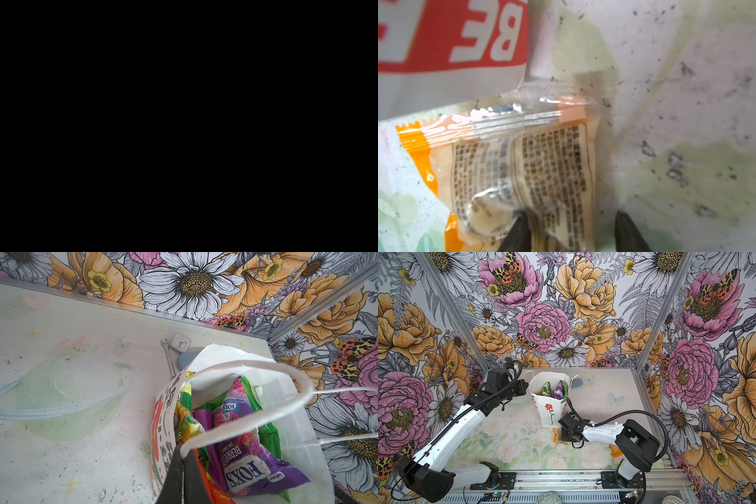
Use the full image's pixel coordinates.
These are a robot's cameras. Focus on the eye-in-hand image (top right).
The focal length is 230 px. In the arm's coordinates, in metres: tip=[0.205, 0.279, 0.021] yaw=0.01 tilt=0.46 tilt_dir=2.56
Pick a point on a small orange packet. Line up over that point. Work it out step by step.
Small orange packet: at (534, 155)
Going straight down, the gripper lands at: (570, 228)
Offset right in the picture ≈ -0.012 m
Offset up in the picture ≈ 0.030 m
Picture right, in the arm's axes = (cos(yaw), sin(yaw)) = (cos(0.01), sin(0.01)) = (1.000, 0.010)
Picture up, in the arm's axes = (-sin(yaw), cos(yaw)) = (-0.010, 1.000)
Move = offset right × picture right + offset up × picture up = -0.012 × (1.000, 0.010) + 0.030 × (-0.010, 1.000) = (-0.012, 0.030) m
Goal = tip + move = (0.205, 0.279) + (-0.012, 0.030) = (0.193, 0.309) m
Length of the move = √((-0.012)² + 0.030²) = 0.032 m
Lined up before the move (within 0.02 m)? 0.032 ≥ 0.02, so no
